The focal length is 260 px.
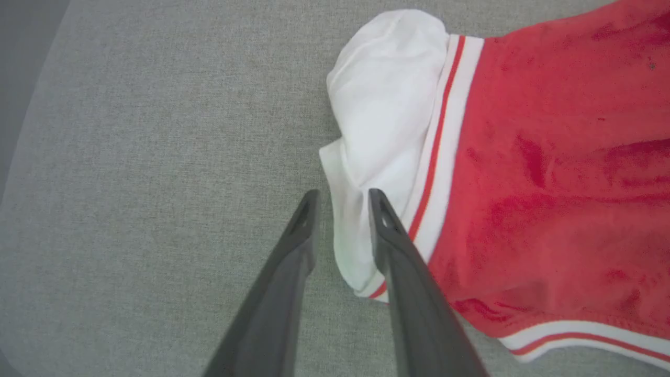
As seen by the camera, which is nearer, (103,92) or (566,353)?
(566,353)

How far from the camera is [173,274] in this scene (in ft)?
0.506

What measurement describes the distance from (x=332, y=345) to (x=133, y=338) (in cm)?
12.7

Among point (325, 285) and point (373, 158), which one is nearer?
point (373, 158)

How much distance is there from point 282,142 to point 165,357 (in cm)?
15.2

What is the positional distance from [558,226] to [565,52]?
102 millimetres

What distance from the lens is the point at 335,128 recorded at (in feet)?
0.513

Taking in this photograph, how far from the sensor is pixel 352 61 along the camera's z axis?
0.138 metres

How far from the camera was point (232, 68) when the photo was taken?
0.565 feet

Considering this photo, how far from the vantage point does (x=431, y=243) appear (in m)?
0.126

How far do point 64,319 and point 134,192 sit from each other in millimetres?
101

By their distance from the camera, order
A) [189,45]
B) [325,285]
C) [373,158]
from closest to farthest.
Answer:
1. [373,158]
2. [325,285]
3. [189,45]

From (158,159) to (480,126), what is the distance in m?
0.200

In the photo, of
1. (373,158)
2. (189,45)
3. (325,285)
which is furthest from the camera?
(189,45)

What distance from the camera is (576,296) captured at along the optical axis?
12.4 centimetres

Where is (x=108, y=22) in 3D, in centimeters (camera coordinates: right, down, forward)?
(-18.8, -12.8, 20.1)

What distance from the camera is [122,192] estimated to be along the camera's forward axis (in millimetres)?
166

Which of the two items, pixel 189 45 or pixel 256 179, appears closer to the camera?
pixel 256 179

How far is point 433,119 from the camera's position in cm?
13.6

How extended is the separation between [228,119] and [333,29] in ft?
0.301

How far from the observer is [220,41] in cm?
17.8

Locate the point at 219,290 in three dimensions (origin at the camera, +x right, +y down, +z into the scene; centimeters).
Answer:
(-7.0, 6.8, 15.1)

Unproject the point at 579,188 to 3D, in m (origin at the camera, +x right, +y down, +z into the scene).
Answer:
(0.128, 0.006, 0.130)
